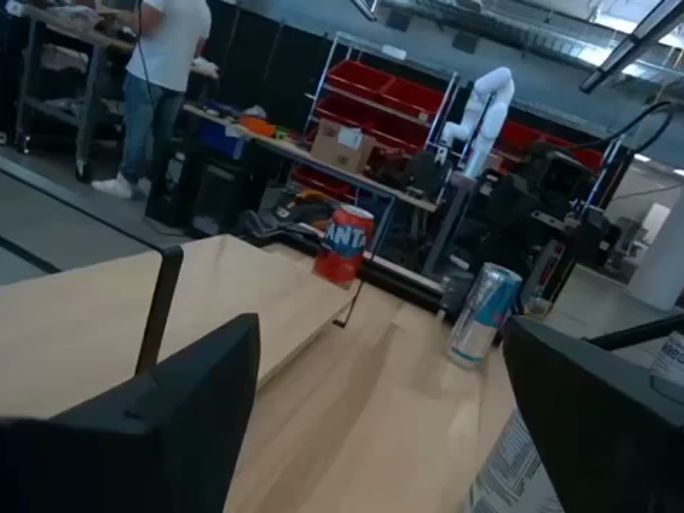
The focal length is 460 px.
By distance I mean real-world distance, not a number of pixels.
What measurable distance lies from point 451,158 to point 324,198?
854mm

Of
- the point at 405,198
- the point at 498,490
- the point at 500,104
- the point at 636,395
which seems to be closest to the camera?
the point at 636,395

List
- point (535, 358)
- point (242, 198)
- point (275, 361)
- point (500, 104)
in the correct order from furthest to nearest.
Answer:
point (242, 198)
point (500, 104)
point (275, 361)
point (535, 358)

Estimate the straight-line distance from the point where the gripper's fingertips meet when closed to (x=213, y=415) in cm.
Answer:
4.8

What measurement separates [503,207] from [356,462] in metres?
0.37

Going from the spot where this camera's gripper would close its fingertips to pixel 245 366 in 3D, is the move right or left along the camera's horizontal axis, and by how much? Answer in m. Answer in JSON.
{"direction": "left", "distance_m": 0.032}

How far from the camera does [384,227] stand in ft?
10.72

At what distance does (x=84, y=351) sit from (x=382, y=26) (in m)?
4.92

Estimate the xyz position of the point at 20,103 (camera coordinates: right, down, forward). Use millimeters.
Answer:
(-2333, -1112, 3384)

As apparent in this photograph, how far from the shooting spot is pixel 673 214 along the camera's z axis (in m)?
4.22

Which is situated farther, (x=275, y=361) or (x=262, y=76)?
(x=262, y=76)

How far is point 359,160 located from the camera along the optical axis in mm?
2921

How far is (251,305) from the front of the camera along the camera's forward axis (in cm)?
44.8

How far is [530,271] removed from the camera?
0.70 meters

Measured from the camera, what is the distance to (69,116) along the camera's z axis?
3.35 metres

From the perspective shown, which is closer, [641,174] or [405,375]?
[405,375]

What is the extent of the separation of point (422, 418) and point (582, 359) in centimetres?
40.2

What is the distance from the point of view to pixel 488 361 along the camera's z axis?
653mm

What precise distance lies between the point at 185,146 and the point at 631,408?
328.8 centimetres

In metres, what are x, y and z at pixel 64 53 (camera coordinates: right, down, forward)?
(-2.124, -1.557, 3.569)

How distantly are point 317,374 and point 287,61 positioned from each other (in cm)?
393.7

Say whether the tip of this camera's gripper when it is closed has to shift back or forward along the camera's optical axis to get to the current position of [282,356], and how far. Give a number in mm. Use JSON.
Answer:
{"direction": "forward", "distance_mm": 275}

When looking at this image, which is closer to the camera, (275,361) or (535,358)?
(535,358)

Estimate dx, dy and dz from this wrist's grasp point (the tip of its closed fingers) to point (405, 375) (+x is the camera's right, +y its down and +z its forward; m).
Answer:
(0.060, 0.116, 0.415)

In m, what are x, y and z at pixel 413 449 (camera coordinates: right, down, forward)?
(0.064, 0.171, 0.403)

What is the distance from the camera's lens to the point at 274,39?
394.6cm

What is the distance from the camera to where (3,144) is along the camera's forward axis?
3.42m
